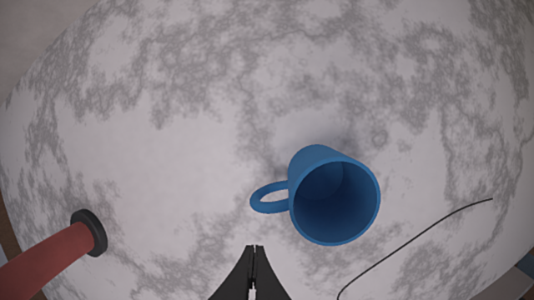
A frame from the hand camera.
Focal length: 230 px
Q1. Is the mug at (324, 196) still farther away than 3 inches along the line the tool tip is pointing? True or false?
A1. True

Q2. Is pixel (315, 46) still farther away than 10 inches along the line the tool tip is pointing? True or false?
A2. False

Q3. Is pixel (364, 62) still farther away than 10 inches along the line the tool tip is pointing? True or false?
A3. False

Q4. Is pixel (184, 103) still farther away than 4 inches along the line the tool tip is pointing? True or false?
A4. True

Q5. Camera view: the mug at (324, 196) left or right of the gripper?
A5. Relative to my fingers, the mug at (324, 196) is on my right.

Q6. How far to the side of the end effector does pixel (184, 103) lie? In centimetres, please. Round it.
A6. Seen from the wrist camera, pixel (184, 103) is offset from the fingertips by 10 centimetres to the left.

